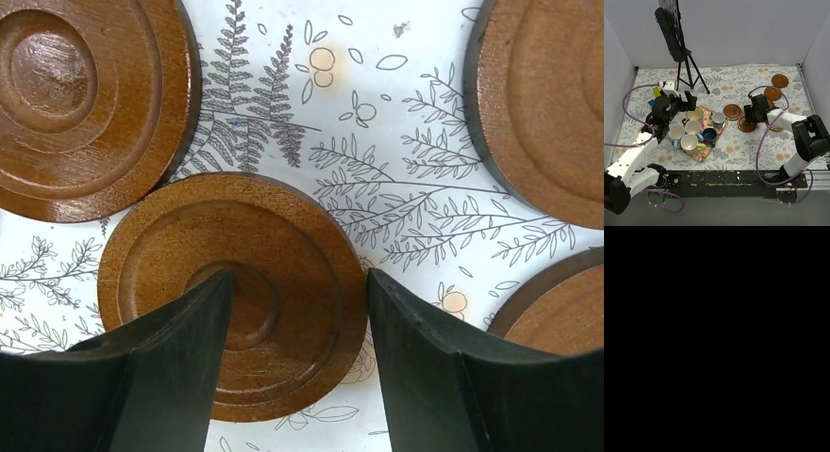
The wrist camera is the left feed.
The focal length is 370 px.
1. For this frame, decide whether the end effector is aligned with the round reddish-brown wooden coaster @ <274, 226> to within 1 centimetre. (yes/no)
No.
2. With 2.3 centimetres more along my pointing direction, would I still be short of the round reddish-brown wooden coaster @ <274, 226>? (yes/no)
No.
